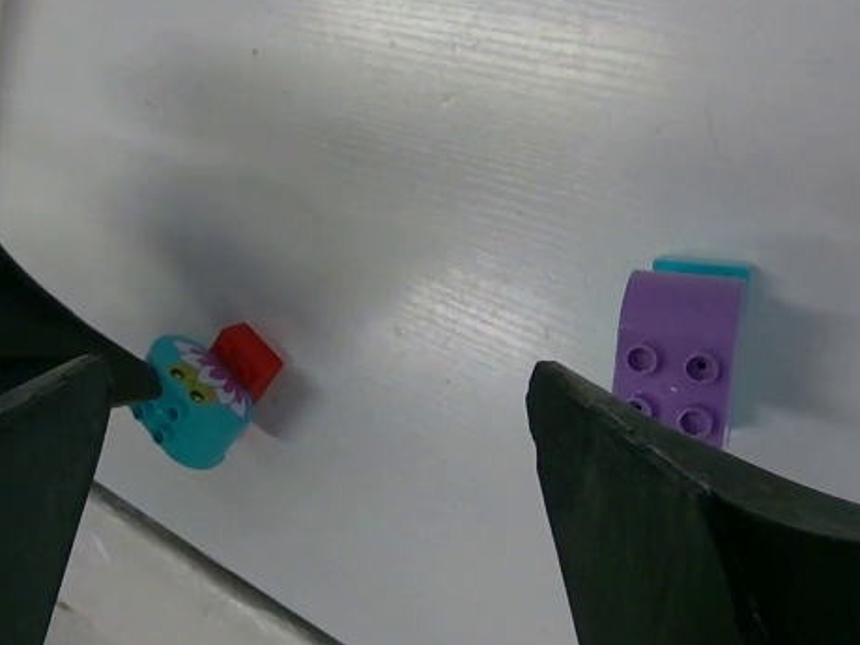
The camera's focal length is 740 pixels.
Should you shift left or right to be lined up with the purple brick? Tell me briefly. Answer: I'd say right.
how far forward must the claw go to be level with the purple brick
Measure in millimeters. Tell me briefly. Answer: That'd be 38mm.
